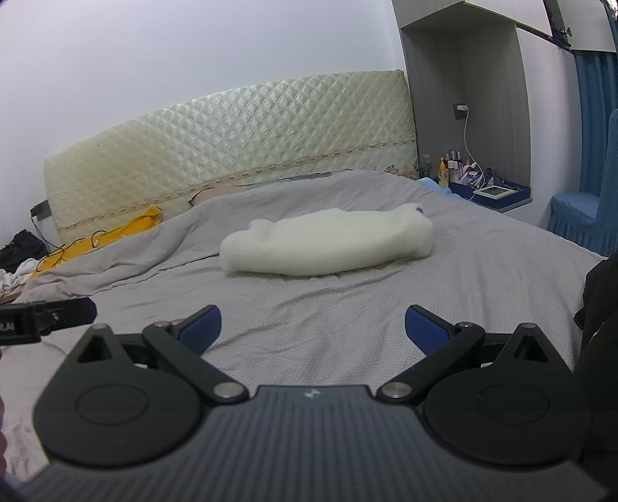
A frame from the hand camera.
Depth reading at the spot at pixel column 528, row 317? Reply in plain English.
32.5 cm from the camera.

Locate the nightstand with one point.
column 517, row 204

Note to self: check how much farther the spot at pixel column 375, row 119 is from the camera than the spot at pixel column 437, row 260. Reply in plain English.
Looks like 60.8 cm.

